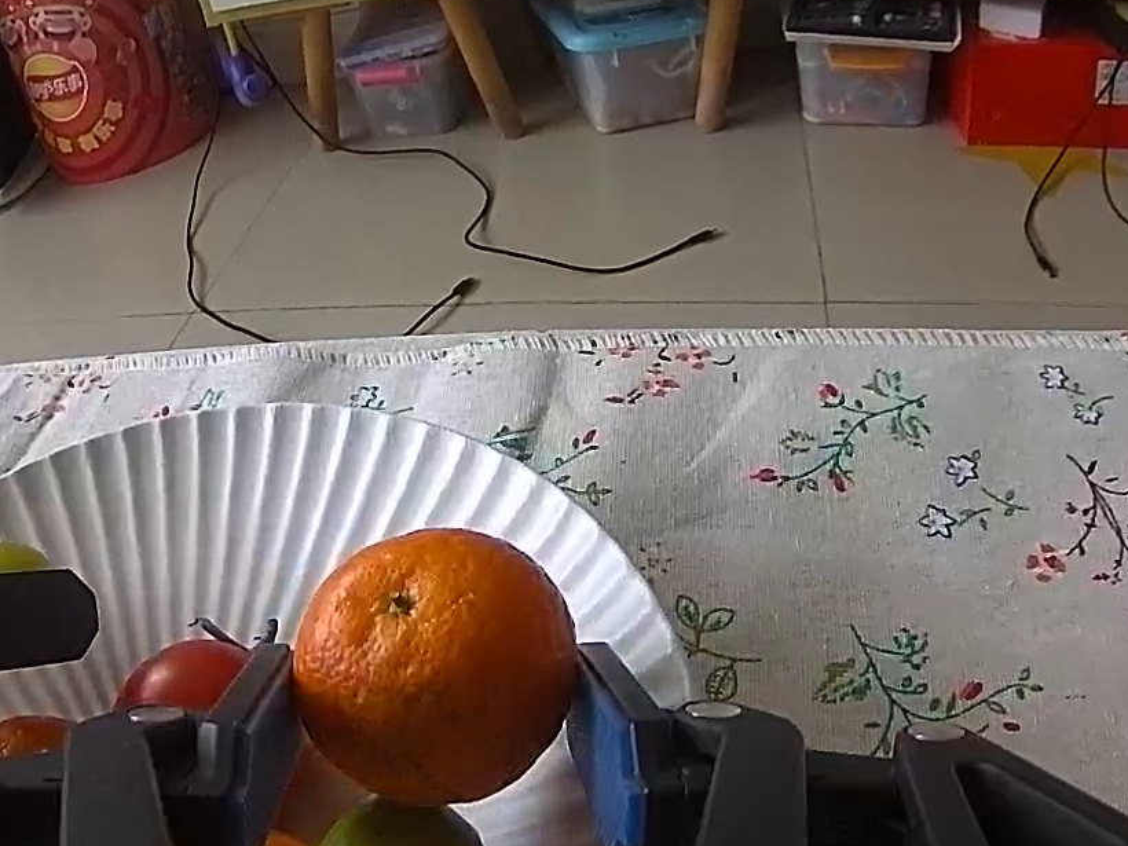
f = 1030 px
Question: If the box drawn around the red tomato located at x=191, y=671 is expanded until it covers the mandarin located at x=436, y=652 too, which vertical edge of the box stays where it was, the left or right one?
Options: left | right
Answer: left

Question: Suppose the mandarin located at x=436, y=652 gets towed away from the red tomato located at x=191, y=671. Which side of the mandarin located at x=436, y=652 is at the front, right or left?
Options: right | left
Answer: right

